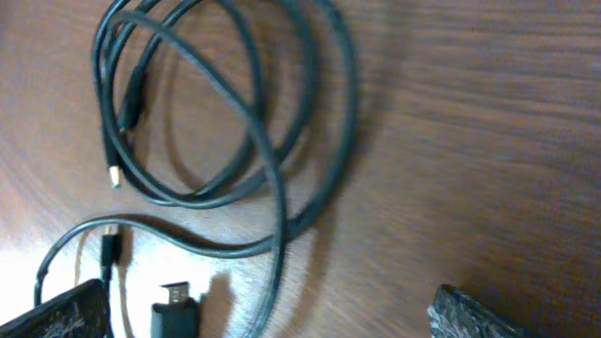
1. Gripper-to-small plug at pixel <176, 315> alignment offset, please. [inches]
left: 1.8 and down: 1.9
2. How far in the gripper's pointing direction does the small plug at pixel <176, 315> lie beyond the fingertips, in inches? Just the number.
1.6
